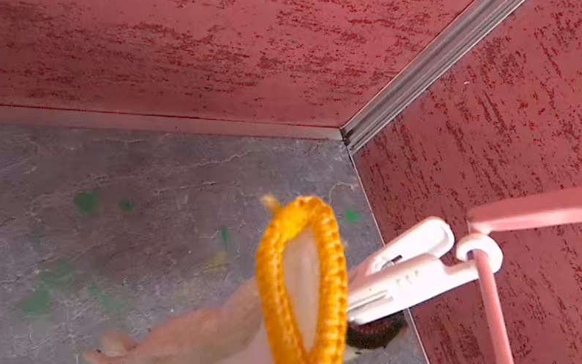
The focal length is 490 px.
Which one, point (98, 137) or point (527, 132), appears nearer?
point (98, 137)

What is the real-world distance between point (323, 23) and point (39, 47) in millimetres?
293

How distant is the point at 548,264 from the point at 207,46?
0.465 metres

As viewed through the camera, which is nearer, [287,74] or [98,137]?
[98,137]

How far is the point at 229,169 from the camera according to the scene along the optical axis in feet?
2.090

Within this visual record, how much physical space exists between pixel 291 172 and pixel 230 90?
0.465ft

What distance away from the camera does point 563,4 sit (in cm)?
56.3

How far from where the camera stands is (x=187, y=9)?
1.555ft

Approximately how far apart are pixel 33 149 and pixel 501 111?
1.811 ft

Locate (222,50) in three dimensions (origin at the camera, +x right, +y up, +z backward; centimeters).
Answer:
(-7.6, 14.0, -54.5)

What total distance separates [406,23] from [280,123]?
22.8 cm

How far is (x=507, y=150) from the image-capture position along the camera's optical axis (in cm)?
63.2

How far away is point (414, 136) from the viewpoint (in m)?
0.752

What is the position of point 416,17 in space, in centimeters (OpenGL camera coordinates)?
(16.2, 20.0, -61.4)

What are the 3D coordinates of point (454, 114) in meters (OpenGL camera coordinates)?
(0.234, 0.093, -0.693)

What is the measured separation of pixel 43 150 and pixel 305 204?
481mm

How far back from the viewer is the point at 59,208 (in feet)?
1.645

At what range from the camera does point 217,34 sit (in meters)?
0.519

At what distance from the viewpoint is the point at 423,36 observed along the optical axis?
0.659 metres

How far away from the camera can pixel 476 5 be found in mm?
624
